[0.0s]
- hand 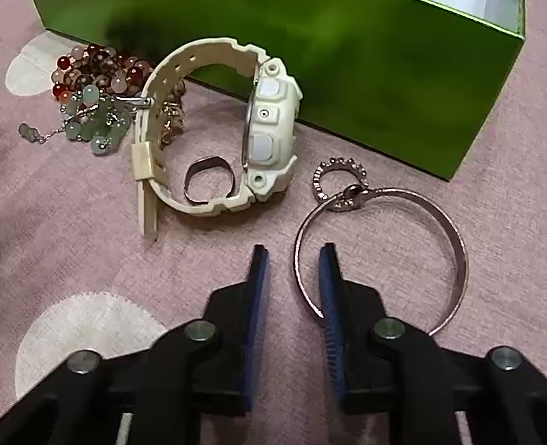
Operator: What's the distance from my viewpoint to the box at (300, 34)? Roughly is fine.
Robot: about 5 in
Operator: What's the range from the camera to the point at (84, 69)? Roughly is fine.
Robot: about 7 in
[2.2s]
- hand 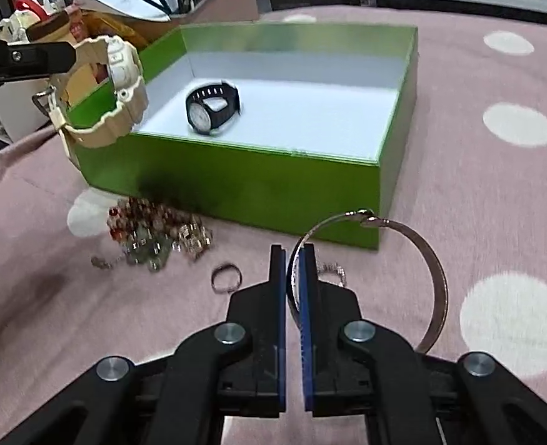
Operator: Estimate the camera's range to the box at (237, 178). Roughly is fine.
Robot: about 9 in
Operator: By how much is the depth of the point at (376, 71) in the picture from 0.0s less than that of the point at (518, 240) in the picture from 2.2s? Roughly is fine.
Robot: 4 in
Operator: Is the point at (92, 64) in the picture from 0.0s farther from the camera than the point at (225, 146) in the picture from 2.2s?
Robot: no
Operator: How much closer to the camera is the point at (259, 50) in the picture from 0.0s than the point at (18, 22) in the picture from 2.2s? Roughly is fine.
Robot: 16 in
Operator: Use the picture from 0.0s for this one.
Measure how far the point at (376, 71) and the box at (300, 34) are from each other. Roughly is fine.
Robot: about 1 in
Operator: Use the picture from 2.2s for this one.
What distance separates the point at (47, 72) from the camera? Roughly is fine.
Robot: about 7 in
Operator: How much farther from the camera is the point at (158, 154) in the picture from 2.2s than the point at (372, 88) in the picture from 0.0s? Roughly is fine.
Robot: 5 in
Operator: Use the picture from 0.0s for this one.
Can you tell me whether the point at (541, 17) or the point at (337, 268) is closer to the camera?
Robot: the point at (337, 268)
